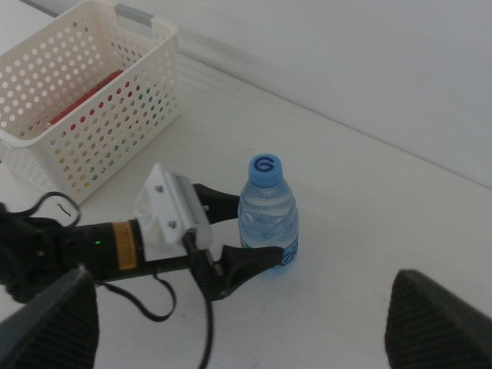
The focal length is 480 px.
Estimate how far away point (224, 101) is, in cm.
75.0
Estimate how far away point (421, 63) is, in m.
0.561
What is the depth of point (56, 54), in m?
0.703
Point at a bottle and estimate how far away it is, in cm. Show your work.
Position in the image: (268, 216)
Edge pixels: (238, 209), (297, 209)
Apparent size = 297 - 238 = 59 px
Physical size ≈ 6.0 cm
Distance = focal length · physical size / apparent size = 480 · 6.0 / 59 = 48.8 cm
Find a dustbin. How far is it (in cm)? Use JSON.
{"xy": [106, 104], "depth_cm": 59.1}
